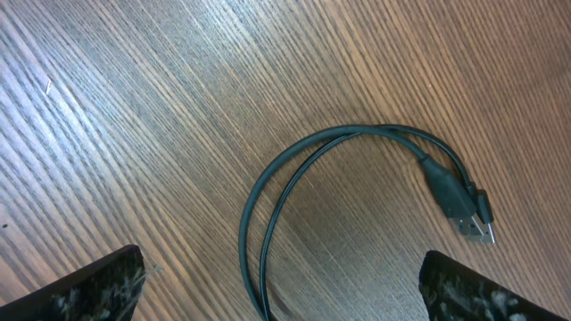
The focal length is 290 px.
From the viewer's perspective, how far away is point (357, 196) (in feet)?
0.519

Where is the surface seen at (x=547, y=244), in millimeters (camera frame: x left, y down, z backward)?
(-151, 48, -165)

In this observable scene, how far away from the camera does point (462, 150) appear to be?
0.154 meters

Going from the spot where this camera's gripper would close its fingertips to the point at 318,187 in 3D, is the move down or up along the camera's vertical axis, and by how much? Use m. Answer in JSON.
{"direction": "up", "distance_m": 0.019}

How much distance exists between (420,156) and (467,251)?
66mm

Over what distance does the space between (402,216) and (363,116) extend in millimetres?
60

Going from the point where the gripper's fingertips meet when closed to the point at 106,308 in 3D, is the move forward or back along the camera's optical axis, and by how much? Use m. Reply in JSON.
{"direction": "back", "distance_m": 0.017}

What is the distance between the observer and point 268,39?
142mm

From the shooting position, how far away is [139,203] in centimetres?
15.7

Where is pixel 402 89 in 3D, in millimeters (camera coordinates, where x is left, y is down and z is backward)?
(-60, -37, -148)

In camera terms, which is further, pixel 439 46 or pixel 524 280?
pixel 524 280

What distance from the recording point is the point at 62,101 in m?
0.146

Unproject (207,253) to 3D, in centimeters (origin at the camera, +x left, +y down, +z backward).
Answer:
(4.4, 5.2, -16.3)

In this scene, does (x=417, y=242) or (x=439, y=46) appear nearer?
(x=439, y=46)

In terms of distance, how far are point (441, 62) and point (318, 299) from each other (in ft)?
0.479

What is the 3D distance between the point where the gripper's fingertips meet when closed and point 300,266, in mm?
76

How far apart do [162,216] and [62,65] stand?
91 millimetres

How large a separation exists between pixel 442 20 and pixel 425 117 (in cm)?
4.8

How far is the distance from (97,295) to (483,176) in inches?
7.04

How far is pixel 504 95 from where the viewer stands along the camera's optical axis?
0.488 feet

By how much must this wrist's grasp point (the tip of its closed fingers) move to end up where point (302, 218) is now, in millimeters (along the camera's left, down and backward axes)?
(-10, -2, -65)

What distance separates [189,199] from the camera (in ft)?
0.515

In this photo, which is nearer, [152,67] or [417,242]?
[152,67]

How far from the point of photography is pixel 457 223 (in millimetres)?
162

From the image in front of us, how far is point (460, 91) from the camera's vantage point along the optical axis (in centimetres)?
14.8
